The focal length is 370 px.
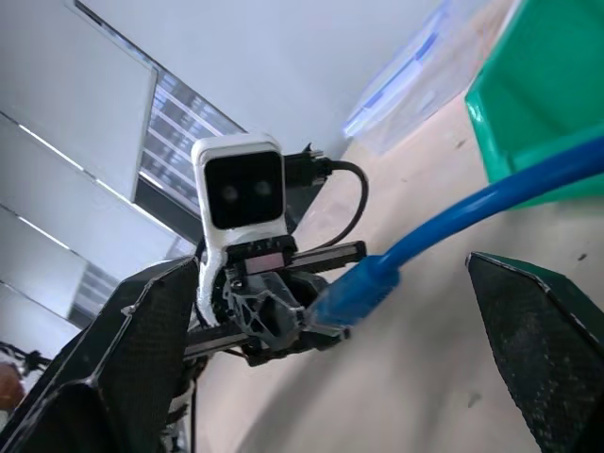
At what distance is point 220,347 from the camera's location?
19.4 centimetres

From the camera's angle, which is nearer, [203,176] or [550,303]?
[550,303]

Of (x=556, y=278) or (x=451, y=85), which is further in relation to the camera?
(x=451, y=85)

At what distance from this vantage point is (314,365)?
0.993 ft

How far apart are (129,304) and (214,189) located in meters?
0.118

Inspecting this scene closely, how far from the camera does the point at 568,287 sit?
0.231 feet

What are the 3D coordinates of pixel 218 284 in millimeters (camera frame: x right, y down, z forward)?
(-40, 30, 192)

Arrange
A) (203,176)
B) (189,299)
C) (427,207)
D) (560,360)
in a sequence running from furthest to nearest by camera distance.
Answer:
1. (427,207)
2. (203,176)
3. (189,299)
4. (560,360)

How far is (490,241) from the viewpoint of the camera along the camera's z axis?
0.215 m

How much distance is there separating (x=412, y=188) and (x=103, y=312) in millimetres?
323

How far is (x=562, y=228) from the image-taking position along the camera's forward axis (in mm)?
177

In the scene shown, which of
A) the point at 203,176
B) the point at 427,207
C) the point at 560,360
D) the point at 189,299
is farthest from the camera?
the point at 427,207

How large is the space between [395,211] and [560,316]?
0.293 metres

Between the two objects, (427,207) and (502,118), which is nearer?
(502,118)

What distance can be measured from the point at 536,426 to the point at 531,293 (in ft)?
0.086

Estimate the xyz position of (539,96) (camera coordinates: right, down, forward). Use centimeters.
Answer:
(12.3, -6.6, 18.6)

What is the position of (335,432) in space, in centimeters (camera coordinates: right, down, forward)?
(2.4, 12.7, 22.7)

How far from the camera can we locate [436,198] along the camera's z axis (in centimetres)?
29.8

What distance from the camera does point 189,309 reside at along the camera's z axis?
0.094 m

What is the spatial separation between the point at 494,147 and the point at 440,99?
0.257m

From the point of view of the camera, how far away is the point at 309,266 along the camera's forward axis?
0.616 feet

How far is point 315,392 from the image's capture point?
27.7 centimetres

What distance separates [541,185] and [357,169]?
16.0 centimetres
